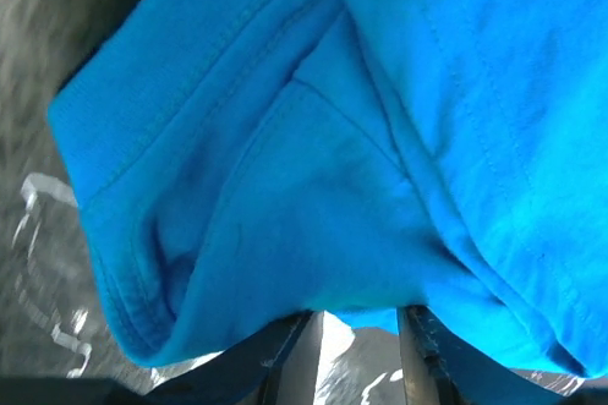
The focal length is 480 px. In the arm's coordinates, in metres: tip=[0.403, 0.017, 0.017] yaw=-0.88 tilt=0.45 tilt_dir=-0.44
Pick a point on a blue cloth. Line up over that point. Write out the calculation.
Blue cloth: at (496, 135)
Going straight down, the gripper lands at: (356, 302)
Error right in the image ≈ 0.045 m
Error up in the image ≈ 0.046 m
Image right, in the arm's axes = (cos(yaw), sin(yaw)) = (cos(-0.88), sin(-0.88)) = (0.637, -0.771)
Image up, in the arm's axes = (-sin(yaw), cos(yaw)) = (0.771, 0.637)
Move = error right * image right + error up * image up = 0.045 * (0.637, -0.771) + 0.046 * (0.771, 0.637) = (0.064, -0.005) m
Target = tip + move = (0.403, 0.017) + (0.064, -0.005) = (0.467, 0.012) m
Length of the move = sqrt(0.064^2 + (-0.005)^2) = 0.064 m
Lined up to begin with (within 0.02 m)? 0.064 >= 0.02, so no
